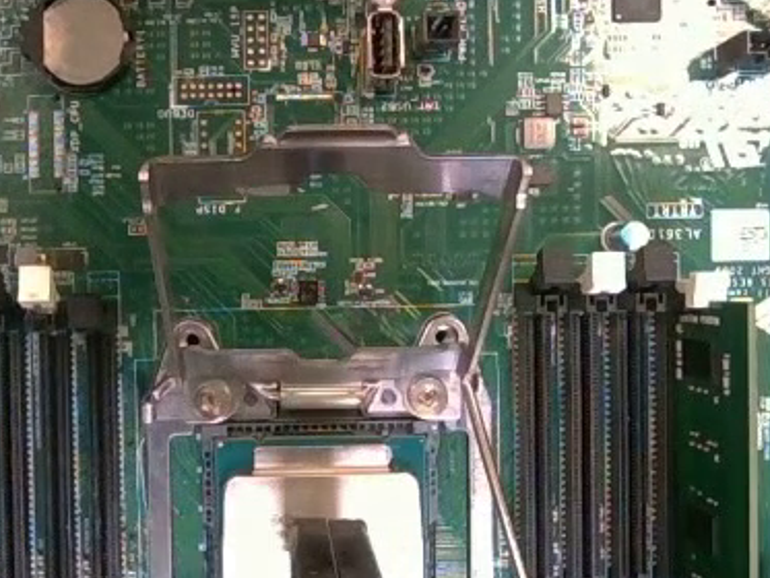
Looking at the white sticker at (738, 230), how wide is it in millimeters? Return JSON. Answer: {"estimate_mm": 13}
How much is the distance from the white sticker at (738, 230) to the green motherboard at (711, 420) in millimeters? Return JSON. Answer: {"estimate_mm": 47}
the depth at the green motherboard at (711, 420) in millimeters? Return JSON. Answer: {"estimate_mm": 159}
